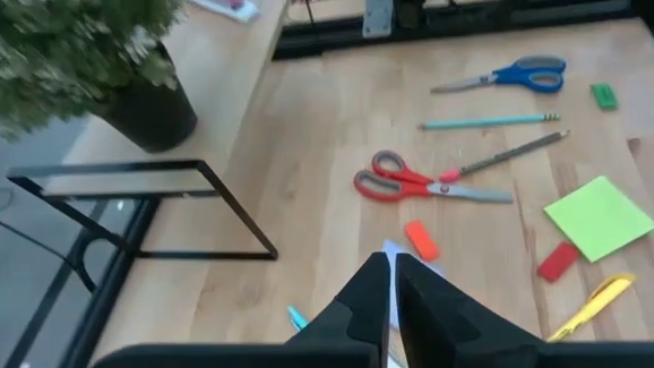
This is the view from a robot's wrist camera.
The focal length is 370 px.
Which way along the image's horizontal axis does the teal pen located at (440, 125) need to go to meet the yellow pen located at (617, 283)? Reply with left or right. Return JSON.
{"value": "right"}
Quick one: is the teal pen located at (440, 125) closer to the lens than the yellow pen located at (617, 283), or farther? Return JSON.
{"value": "farther"}
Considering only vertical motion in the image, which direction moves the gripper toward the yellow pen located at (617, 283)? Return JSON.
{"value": "down"}
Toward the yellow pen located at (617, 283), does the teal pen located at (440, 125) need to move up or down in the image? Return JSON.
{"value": "down"}
